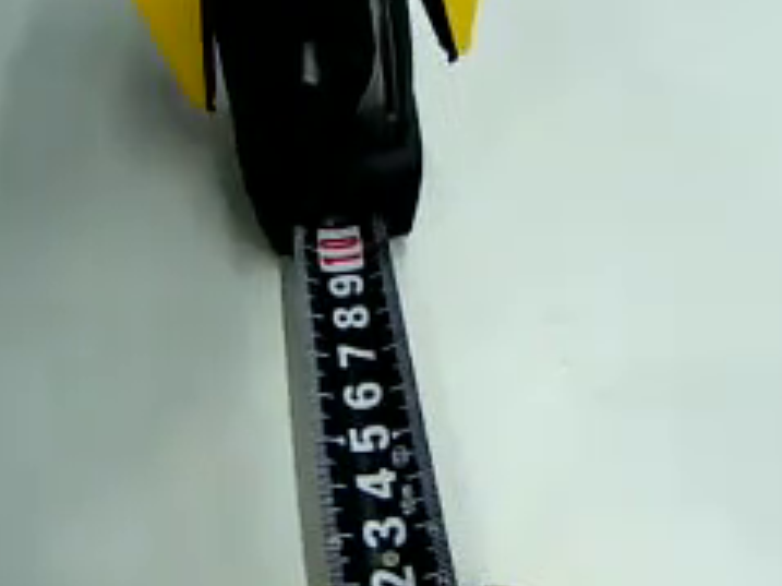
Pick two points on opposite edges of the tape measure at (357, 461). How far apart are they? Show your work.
Actual size ≈ 2.4 cm
Edges: (314, 468), (431, 451)
Size in the image = √((431 − 314)² + (468 − 451)²) = 118 px
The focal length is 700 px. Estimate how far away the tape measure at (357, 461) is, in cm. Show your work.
Depth = focal length × actual size / size in the image = 700 × 2.4 / 118 = 14.2 cm
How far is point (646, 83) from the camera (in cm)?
22.3
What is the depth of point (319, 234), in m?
0.167
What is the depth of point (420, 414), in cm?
14.1
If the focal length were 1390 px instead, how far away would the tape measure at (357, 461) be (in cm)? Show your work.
Depth = focal length × actual size / size in the image = 1390 × 2.4 / 118 = 28.3 cm
